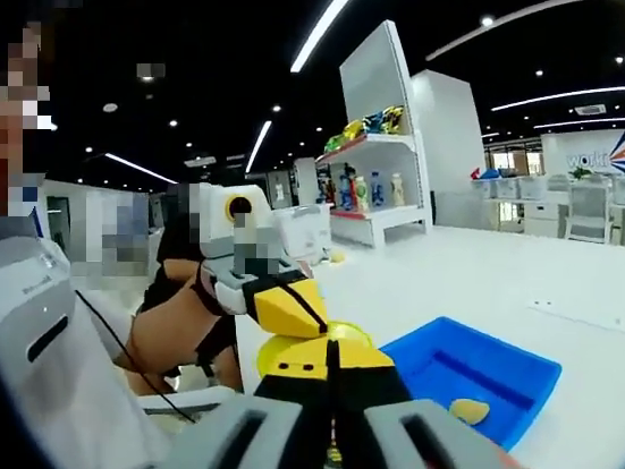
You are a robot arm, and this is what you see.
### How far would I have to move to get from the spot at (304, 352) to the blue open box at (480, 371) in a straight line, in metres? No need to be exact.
0.32 metres.

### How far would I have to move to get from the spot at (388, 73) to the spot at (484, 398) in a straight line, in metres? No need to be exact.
1.51 metres.

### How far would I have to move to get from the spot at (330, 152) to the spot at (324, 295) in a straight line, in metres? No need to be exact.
1.02 metres.

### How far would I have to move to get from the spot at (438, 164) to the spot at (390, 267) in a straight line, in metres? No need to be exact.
2.20 metres.

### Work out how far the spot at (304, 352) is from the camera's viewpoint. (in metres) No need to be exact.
0.09 metres.

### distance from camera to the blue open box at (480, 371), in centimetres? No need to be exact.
24 centimetres.

